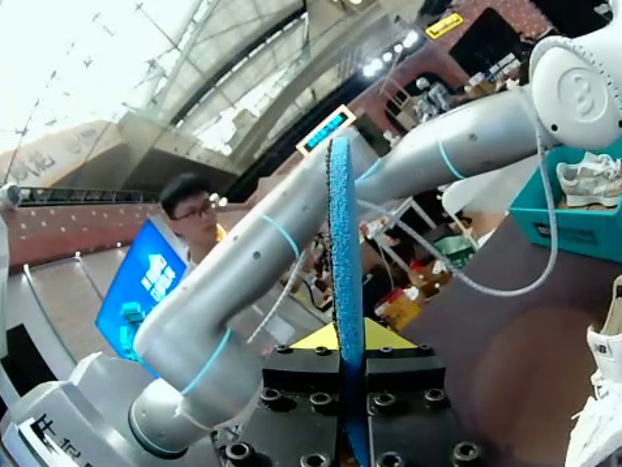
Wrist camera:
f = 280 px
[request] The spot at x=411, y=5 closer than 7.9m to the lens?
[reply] yes
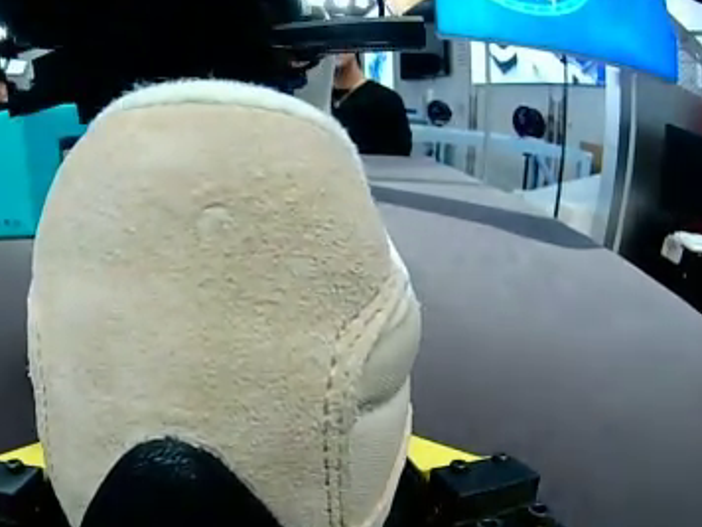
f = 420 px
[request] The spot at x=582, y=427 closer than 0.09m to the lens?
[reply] no
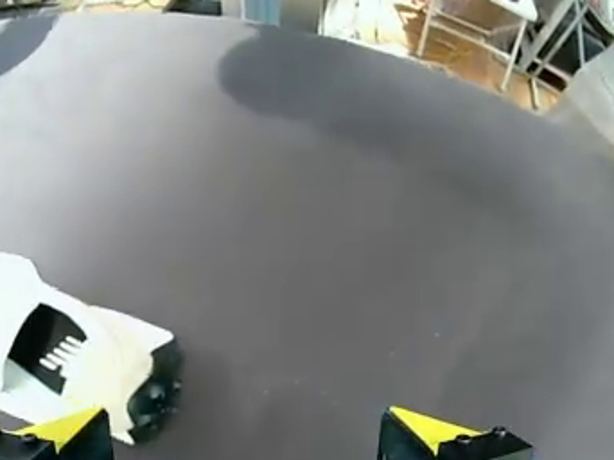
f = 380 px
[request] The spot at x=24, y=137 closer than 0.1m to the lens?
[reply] no
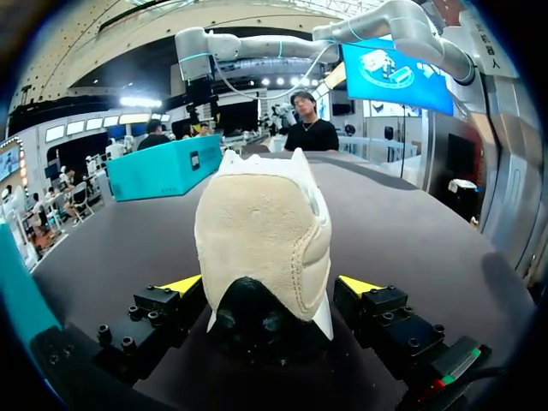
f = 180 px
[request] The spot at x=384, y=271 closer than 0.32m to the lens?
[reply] yes
